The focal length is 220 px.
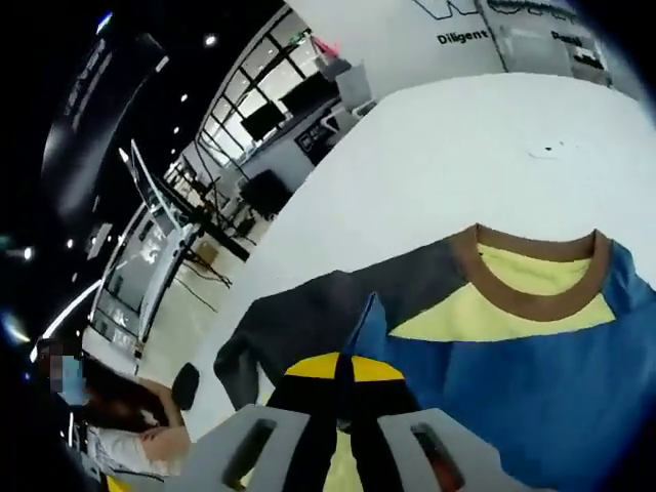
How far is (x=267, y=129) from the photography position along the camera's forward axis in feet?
7.344

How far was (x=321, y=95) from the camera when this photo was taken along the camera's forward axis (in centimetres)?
244.5

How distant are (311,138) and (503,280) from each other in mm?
2058

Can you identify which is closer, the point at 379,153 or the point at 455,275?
the point at 455,275

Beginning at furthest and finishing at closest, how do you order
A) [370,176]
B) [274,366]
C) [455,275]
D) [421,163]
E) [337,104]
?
1. [337,104]
2. [370,176]
3. [421,163]
4. [274,366]
5. [455,275]

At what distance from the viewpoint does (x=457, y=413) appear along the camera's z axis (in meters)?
0.094

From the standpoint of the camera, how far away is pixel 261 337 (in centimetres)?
20.6

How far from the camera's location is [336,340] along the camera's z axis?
178mm

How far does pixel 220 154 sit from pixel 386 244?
6156mm

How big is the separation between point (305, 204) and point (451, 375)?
36.3 cm

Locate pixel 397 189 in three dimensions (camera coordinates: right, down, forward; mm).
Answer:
(74, -89, 269)

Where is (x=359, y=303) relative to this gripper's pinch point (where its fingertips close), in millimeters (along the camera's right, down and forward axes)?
(6, -13, 63)

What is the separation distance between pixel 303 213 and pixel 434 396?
1.114ft

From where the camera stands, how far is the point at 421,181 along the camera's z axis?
250 millimetres

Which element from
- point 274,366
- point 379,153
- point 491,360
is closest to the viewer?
point 491,360

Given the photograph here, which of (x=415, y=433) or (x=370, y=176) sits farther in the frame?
(x=370, y=176)

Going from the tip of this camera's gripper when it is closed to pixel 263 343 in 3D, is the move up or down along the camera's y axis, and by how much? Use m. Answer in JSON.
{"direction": "down", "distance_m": 0.034}

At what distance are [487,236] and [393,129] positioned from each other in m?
0.368

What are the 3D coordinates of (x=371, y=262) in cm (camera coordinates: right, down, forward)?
(3.2, 0.6, 21.9)

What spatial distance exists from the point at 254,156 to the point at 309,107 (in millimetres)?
1039

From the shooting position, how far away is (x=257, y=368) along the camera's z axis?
0.705ft

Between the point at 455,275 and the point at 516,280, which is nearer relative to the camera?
the point at 516,280

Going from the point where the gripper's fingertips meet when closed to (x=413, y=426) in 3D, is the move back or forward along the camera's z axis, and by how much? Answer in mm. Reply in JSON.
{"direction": "back", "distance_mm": 79}

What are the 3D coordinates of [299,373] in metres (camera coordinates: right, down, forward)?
(-0.017, 0.050, 0.082)

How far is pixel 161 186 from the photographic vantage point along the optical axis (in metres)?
0.418

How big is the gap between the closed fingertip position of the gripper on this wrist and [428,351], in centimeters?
5.2

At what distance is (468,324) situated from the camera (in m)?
0.126
